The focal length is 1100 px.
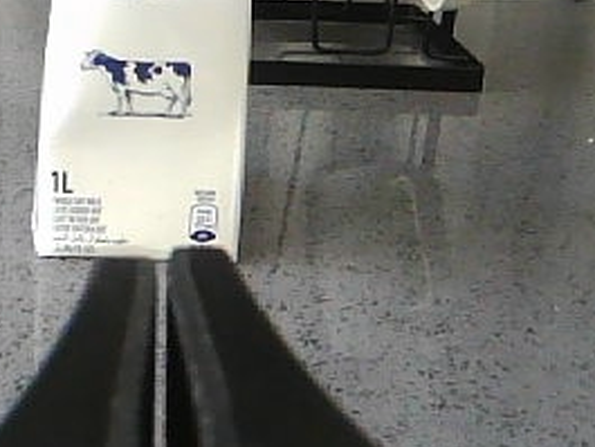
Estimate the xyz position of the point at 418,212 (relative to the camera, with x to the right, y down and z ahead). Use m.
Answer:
(0.050, -0.005, 0.472)

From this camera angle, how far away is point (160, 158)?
38.3cm

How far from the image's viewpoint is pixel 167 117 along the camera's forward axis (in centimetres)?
37.6

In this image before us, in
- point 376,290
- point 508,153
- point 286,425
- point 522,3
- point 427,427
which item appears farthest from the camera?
point 522,3

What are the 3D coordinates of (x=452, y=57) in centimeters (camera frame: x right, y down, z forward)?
(8.9, -9.5, 63.7)

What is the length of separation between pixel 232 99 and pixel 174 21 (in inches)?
1.41

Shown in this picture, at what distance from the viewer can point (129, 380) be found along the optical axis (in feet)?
0.295

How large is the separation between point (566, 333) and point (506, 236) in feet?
0.225

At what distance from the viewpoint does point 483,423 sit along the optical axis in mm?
347

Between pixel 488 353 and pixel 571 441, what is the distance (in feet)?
0.147

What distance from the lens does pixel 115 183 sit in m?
0.386

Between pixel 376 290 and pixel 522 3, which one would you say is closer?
pixel 376 290

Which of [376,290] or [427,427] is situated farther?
[376,290]

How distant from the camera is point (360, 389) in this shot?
35.5cm

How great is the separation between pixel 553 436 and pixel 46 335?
6.18 inches

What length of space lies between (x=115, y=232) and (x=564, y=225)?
0.192 meters

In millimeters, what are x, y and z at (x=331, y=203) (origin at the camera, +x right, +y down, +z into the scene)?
(14, -9, 469)

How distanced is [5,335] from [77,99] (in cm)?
8.0

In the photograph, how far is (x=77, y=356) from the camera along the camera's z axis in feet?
0.304

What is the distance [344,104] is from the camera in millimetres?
579

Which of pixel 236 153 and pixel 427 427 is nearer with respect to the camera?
pixel 427 427

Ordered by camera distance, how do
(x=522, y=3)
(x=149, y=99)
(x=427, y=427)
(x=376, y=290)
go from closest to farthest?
(x=427, y=427)
(x=149, y=99)
(x=376, y=290)
(x=522, y=3)

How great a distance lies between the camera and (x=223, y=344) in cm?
9.5
